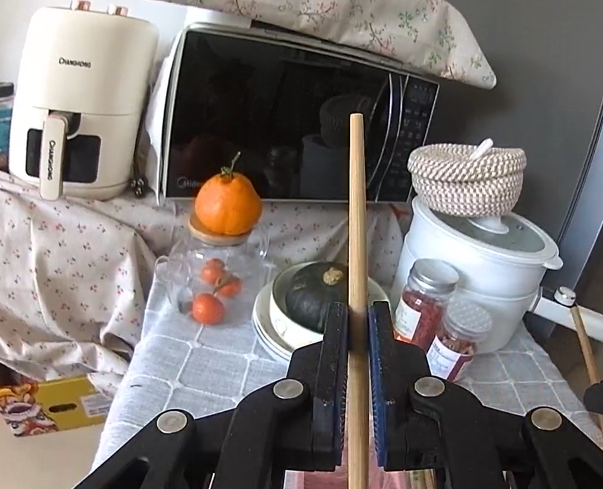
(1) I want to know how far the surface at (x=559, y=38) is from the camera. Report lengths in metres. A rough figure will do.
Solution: 0.53
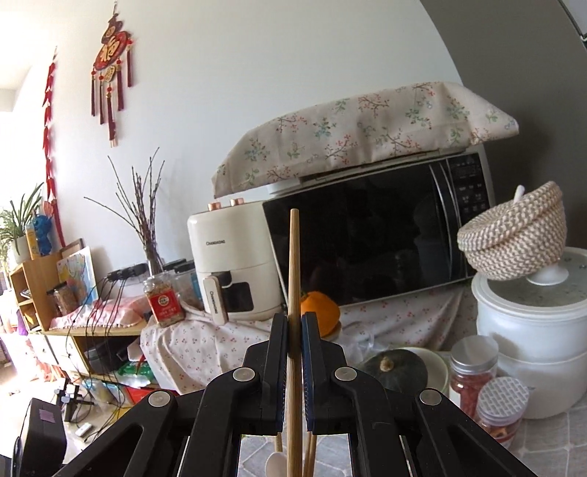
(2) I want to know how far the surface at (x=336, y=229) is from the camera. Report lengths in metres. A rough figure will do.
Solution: 0.50
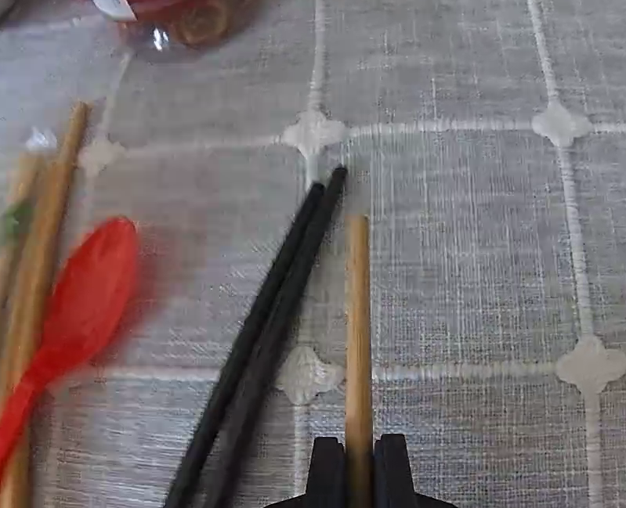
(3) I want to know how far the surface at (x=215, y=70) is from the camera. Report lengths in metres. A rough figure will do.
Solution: 0.18
